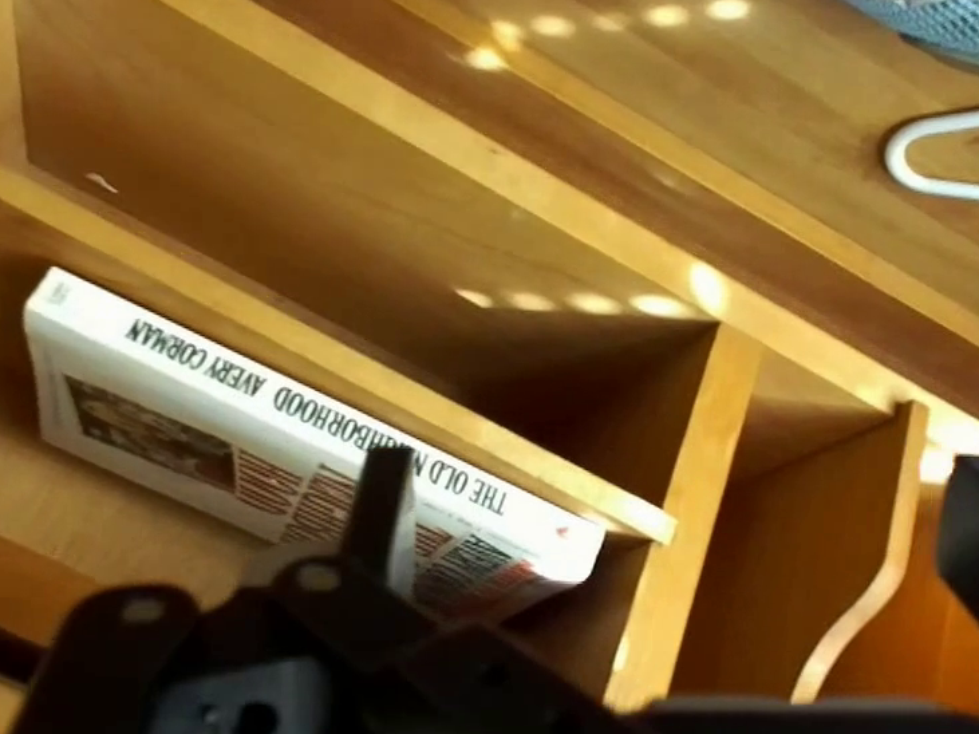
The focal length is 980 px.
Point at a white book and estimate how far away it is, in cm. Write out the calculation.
Location: (161, 351)
Opposite edges: (25, 342), (564, 591)
Size in pixels = sqrt((564 - 25)^2 + (591 - 342)^2) = 594 px
True size: about 17.7 cm
Depth = focal length * true size / size in pixels = 980 * 17.7 / 594 = 29.2 cm
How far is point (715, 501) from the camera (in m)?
0.306
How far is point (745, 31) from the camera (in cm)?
42.6
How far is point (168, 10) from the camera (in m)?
0.300
